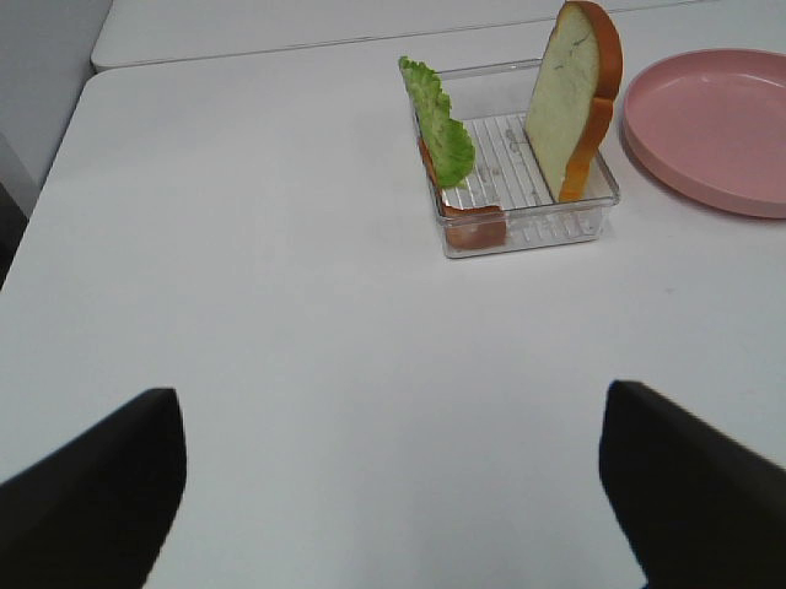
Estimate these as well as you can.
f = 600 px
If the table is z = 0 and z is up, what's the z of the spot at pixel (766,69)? 2.2 cm
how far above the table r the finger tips 24.3 cm
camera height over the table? 35.6 cm
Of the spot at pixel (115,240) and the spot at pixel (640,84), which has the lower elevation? the spot at pixel (115,240)
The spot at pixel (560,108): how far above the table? 6.4 cm
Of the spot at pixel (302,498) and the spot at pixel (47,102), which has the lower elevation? the spot at pixel (302,498)
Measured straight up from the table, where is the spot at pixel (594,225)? 2.0 cm
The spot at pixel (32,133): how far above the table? 2.7 cm
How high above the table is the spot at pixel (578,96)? 8.9 cm
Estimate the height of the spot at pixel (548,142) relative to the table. 3.1 cm
